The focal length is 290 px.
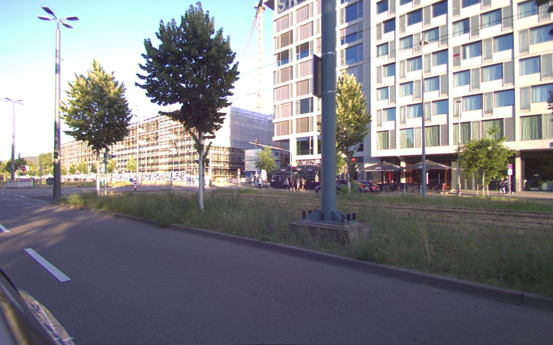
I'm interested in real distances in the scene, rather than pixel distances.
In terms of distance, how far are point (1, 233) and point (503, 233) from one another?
12.3 meters

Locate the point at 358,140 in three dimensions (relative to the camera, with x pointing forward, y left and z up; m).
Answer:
(17.89, -5.37, 1.88)

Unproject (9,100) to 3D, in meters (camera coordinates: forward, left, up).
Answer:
(40.21, 36.84, 9.68)

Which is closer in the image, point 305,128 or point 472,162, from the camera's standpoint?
point 472,162

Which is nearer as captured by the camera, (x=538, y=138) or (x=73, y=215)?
(x=73, y=215)

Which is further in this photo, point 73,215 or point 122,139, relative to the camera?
point 122,139

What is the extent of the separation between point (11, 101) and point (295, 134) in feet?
137

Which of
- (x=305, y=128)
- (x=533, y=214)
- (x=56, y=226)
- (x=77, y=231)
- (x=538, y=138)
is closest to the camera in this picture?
(x=77, y=231)

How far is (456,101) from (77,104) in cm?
2916

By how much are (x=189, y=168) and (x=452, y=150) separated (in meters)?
60.6

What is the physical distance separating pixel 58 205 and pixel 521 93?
130 feet

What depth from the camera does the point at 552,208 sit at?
35.7 ft

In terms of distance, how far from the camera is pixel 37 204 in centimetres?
1673

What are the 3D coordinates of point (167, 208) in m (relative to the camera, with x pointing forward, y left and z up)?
(9.77, 3.55, -1.21)

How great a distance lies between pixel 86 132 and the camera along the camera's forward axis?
51.2 feet

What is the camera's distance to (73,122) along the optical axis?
15.9 metres

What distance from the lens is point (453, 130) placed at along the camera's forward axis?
32.4m

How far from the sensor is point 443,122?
32.8 metres

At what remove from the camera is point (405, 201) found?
14.4m

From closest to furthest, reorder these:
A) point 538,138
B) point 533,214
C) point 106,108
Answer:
point 533,214, point 106,108, point 538,138

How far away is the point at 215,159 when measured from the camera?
260 ft

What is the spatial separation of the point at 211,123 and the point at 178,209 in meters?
2.99

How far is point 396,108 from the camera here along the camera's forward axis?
1424 inches
